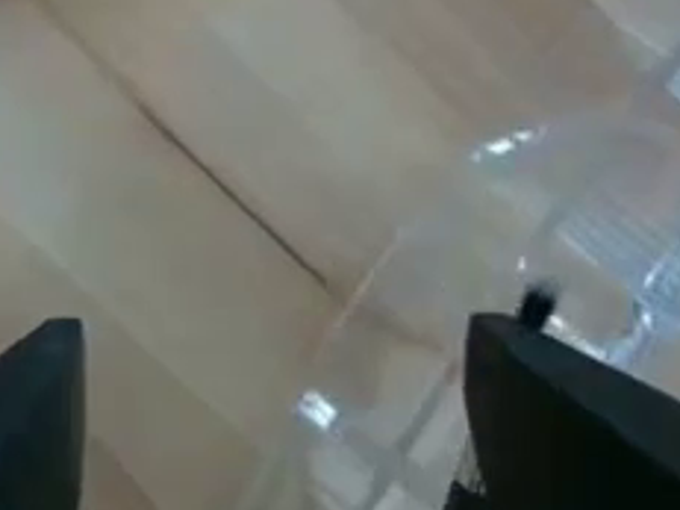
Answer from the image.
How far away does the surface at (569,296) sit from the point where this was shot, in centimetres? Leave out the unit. 24.1
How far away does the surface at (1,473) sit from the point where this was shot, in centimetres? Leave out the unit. 7.0
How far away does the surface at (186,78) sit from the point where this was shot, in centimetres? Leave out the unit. 21.9
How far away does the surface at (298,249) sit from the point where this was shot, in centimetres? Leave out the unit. 22.6
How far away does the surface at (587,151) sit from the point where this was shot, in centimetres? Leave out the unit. 24.2
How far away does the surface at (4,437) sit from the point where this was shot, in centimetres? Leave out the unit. 7.3
